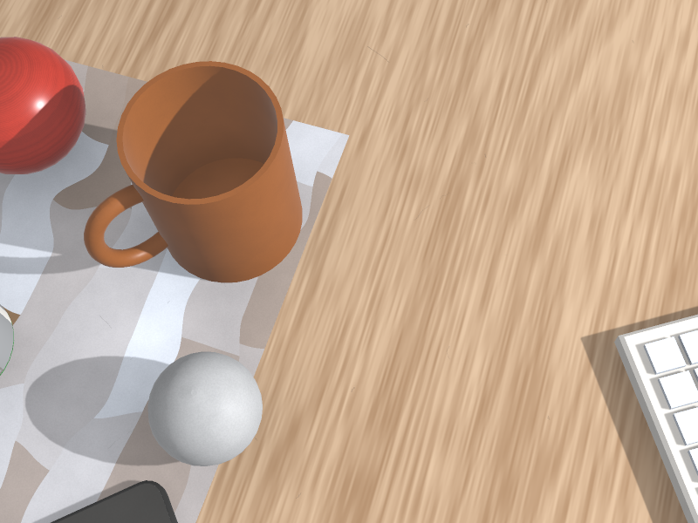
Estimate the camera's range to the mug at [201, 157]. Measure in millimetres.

538 mm from the camera.

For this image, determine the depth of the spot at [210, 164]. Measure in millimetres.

I'd say 546 mm.

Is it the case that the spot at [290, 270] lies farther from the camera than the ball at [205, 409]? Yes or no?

Yes

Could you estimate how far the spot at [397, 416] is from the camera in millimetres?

482 mm.

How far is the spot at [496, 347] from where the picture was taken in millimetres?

About 495 mm.

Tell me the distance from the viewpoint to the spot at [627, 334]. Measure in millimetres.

Roughly 481 mm from the viewpoint.

